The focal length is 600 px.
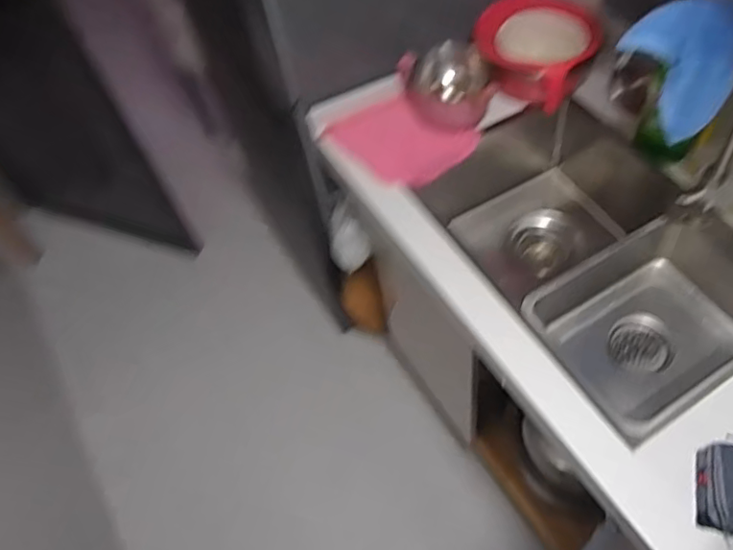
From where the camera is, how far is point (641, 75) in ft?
3.813

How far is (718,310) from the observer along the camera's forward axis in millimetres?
1045

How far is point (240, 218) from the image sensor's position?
2349 millimetres

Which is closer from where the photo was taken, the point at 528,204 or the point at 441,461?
the point at 528,204

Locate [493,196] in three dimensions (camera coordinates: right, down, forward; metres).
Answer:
(0.300, -0.180, 1.375)

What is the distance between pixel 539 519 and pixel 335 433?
0.581 meters

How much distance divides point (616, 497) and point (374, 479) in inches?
34.94

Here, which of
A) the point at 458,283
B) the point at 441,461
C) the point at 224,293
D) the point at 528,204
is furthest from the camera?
the point at 224,293

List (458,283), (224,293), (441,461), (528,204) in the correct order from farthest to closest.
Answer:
(224,293)
(441,461)
(528,204)
(458,283)

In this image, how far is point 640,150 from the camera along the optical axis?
117.5 cm

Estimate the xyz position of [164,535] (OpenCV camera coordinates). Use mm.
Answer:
(-462, 619, 1495)

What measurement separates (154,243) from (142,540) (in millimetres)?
1209

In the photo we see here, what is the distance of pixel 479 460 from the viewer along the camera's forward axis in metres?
1.510

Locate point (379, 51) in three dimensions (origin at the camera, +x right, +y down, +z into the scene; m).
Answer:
(0.044, -0.534, 1.502)

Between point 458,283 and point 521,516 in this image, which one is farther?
point 521,516

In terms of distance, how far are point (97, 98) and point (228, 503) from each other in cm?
136.3

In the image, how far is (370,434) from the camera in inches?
63.64

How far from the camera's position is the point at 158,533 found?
1.495 m

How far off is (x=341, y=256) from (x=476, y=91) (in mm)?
480

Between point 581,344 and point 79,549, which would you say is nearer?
point 581,344

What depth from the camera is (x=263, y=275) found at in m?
2.359

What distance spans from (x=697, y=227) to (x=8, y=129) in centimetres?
208.6

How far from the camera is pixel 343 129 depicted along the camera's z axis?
4.137ft
